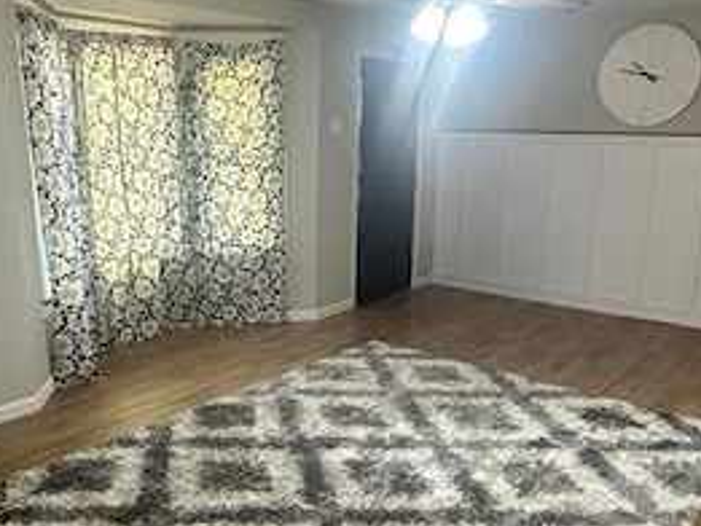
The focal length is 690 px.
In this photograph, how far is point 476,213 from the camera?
19.9 feet

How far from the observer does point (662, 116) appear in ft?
17.2

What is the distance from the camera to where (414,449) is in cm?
313

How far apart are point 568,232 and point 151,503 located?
13.5 ft

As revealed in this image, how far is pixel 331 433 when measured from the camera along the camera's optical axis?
3.26 metres

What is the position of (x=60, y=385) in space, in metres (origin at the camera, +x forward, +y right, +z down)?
(3.80, -1.64, 0.70)

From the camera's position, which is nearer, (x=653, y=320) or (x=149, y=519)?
(x=149, y=519)

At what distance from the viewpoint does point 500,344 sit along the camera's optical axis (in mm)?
4695

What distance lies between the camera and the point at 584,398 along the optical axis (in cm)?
377

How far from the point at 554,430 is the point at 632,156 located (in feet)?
9.08

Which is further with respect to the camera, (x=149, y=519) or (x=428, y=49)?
(x=428, y=49)

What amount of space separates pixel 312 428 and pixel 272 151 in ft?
7.24

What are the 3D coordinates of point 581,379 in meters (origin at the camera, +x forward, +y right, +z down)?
(4.09, 1.35, 0.71)

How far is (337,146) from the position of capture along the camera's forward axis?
516 centimetres

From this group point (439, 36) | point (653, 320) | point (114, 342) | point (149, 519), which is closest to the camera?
point (149, 519)

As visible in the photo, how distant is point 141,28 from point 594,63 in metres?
3.31

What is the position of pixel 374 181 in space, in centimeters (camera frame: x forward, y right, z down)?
(565, 18, -63)

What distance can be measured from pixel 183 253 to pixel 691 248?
3.66 meters

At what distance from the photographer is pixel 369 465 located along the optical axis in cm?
296

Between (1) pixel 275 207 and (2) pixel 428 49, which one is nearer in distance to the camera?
(1) pixel 275 207

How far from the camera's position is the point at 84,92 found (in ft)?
13.7

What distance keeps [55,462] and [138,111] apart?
7.87ft

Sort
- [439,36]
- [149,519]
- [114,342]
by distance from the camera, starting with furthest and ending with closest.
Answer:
[114,342] > [439,36] > [149,519]
